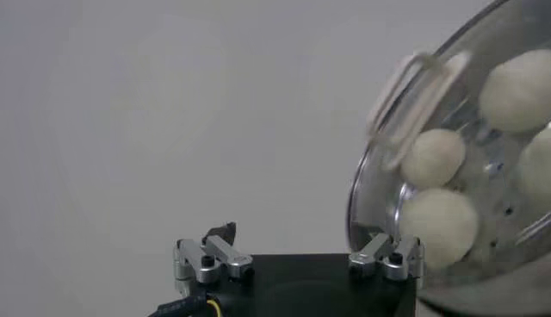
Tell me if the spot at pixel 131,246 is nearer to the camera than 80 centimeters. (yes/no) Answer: yes
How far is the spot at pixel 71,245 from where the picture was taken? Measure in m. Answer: 0.525 meters
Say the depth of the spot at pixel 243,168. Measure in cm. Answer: 51.1 centimeters
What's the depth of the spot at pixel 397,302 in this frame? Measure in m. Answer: 0.130 meters
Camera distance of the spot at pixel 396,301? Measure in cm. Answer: 13.0 centimeters
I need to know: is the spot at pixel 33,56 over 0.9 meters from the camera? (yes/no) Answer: no
